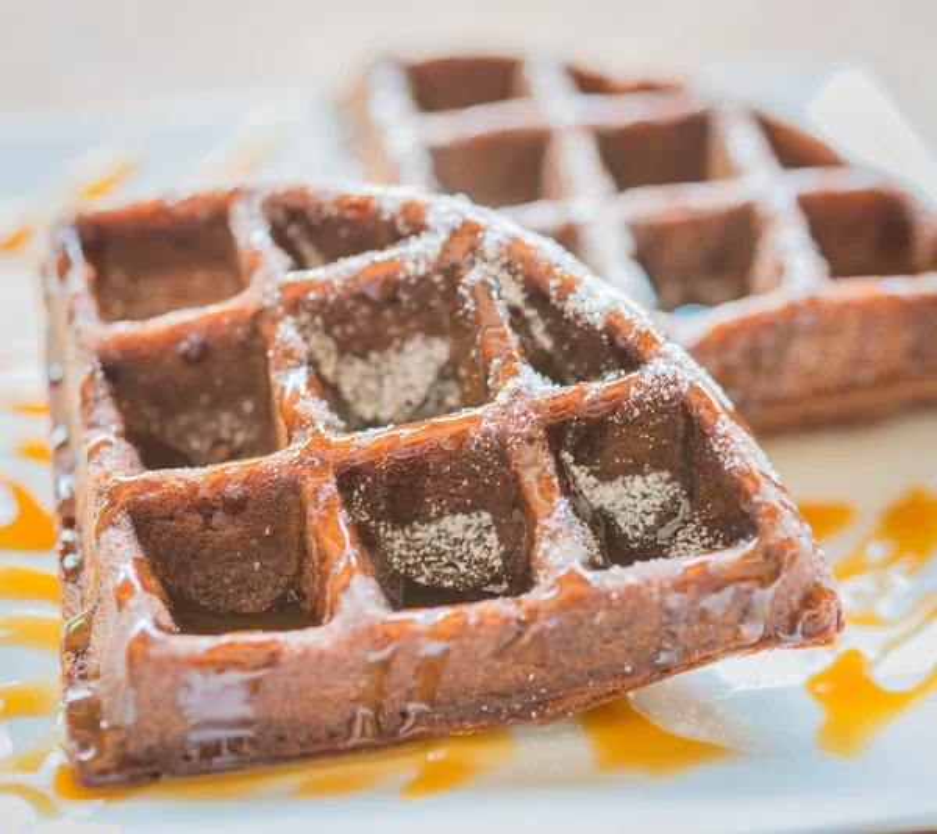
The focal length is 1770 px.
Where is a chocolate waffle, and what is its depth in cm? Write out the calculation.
Position in the image: (383, 481)
Edges: (58, 444), (814, 544)
Size in the image = √((814 - 58)² + (544 - 444)²) = 763 px
Actual size ≈ 9.5 cm
Distance = focal length × actual size / size in the image = 1770 × 9.5 / 763 = 22.0 cm
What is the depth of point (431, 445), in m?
0.22
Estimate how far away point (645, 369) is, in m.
0.22
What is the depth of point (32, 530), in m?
0.25
